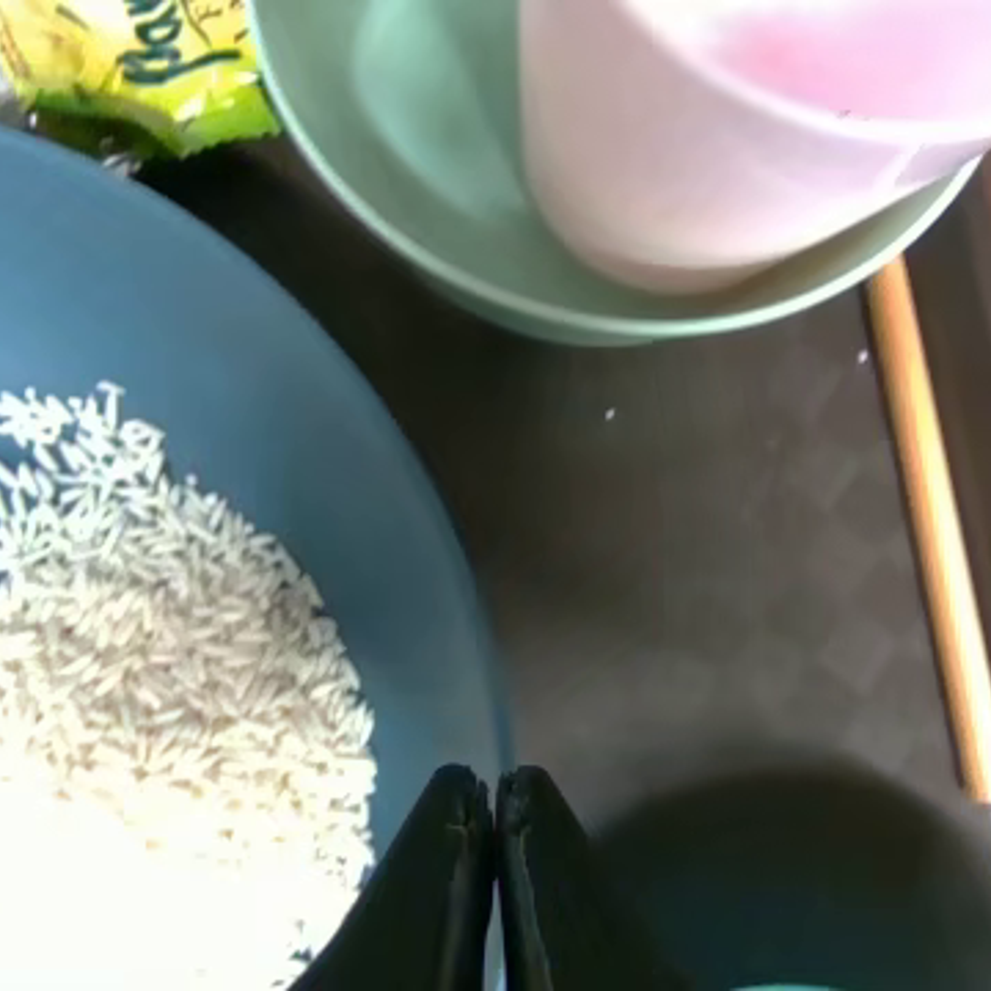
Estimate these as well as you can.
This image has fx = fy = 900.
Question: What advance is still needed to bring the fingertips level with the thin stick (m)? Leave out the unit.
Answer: 0.08

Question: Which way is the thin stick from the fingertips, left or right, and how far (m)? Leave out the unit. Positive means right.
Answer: 0.09

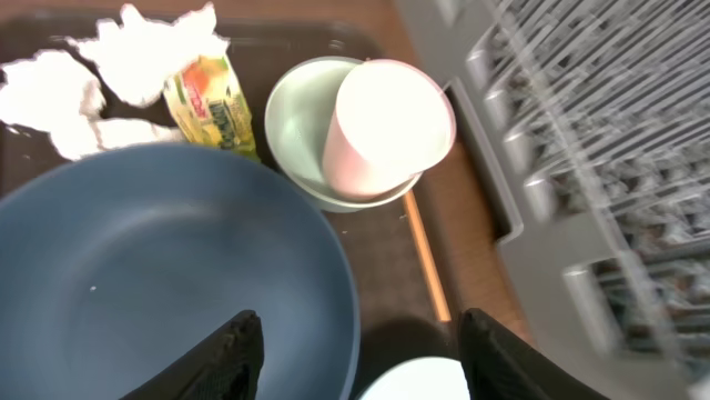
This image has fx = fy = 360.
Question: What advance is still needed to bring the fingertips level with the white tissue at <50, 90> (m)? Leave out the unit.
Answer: 0.17

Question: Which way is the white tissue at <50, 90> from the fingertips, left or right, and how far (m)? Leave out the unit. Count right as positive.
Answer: -0.20

